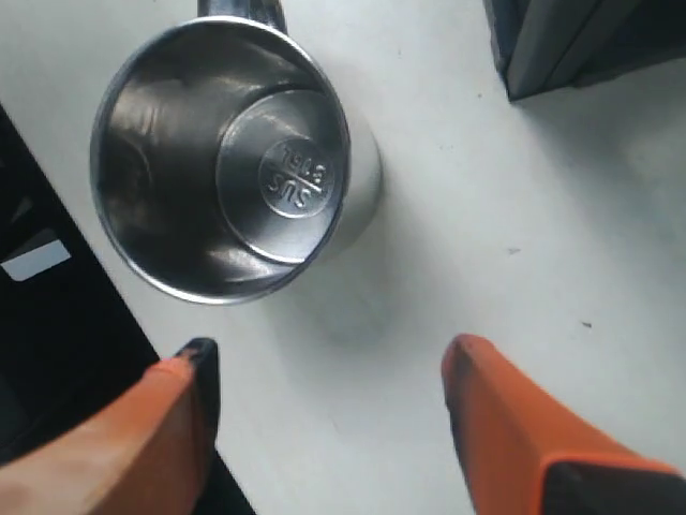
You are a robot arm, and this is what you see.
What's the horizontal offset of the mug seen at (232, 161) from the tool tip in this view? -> 1.7 inches to the left
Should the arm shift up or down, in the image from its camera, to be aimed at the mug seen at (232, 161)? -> Up
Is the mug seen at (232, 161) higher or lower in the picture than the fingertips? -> Higher
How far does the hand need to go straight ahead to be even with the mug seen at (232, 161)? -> About 4.3 inches
